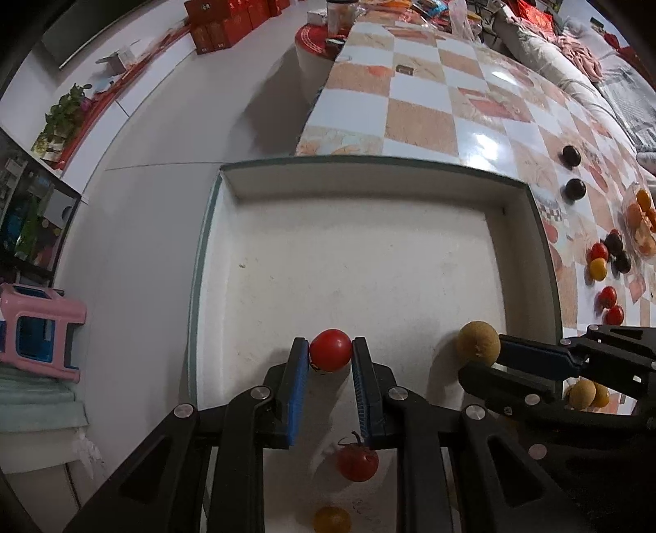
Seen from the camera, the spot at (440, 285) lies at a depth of 14.4 centimeters.
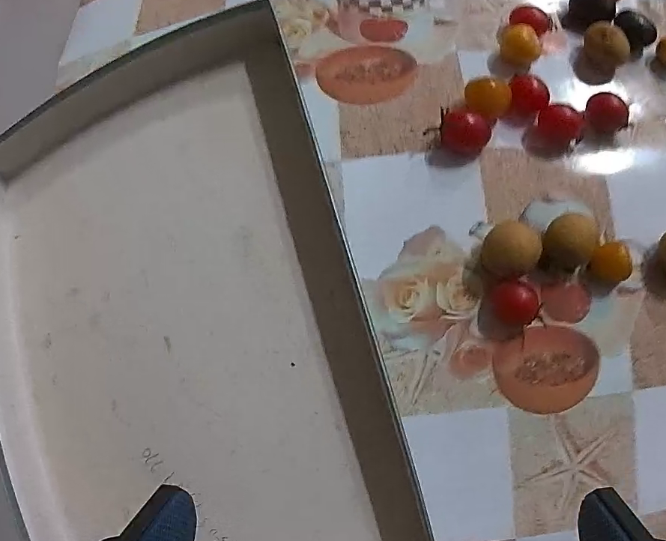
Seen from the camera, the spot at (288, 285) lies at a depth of 21.0 centimeters.
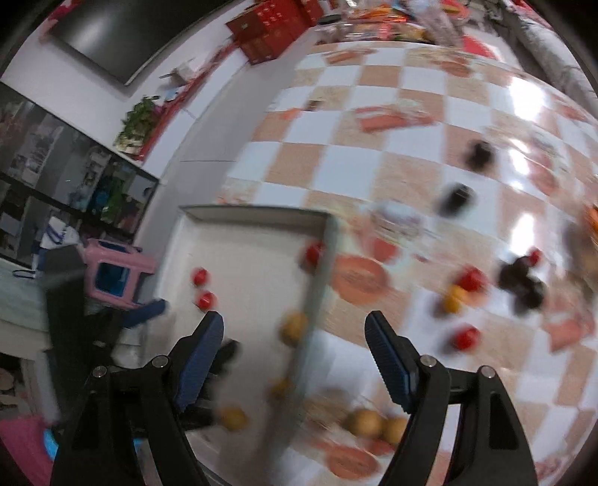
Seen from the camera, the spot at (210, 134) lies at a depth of 139.2 centimeters.
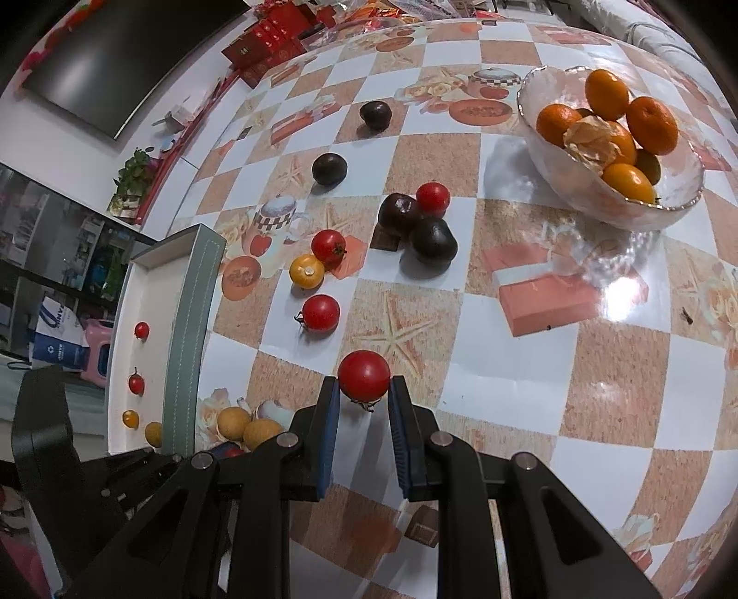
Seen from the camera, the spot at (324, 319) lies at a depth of 15.9 centimeters.
